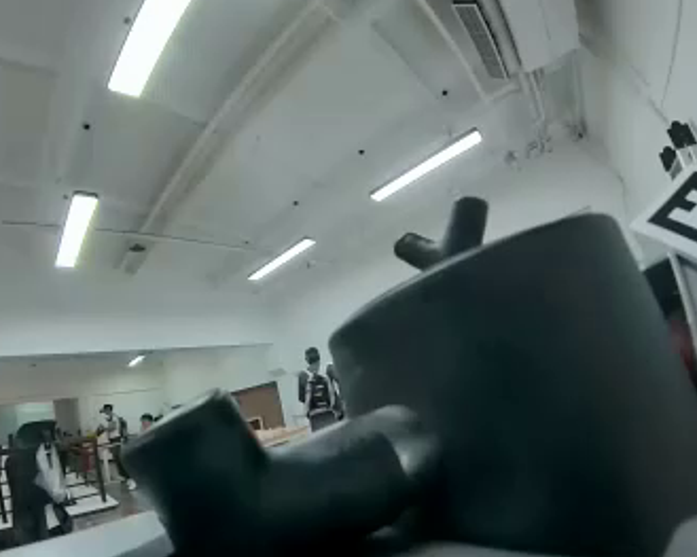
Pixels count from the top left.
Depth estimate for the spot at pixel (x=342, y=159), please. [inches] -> Roughly 141 inches from the viewpoint.
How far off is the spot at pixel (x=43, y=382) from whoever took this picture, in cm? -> 356 centimeters.
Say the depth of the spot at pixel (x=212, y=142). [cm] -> I'd estimate 284 centimeters.
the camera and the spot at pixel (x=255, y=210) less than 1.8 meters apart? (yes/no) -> no
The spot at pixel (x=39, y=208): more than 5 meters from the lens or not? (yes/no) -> no
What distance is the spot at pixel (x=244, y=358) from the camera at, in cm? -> The depth is 607 centimeters.
